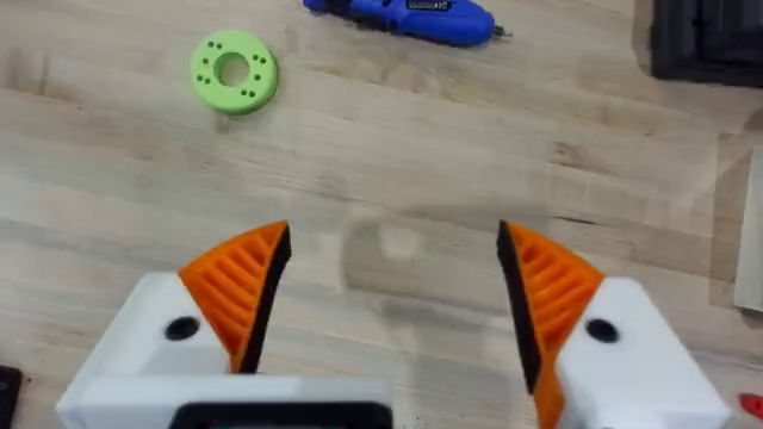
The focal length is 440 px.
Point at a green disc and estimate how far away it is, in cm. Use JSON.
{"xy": [240, 99], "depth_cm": 46.3}
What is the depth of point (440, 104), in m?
0.493
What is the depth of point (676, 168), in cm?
50.2
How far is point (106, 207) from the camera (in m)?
0.473
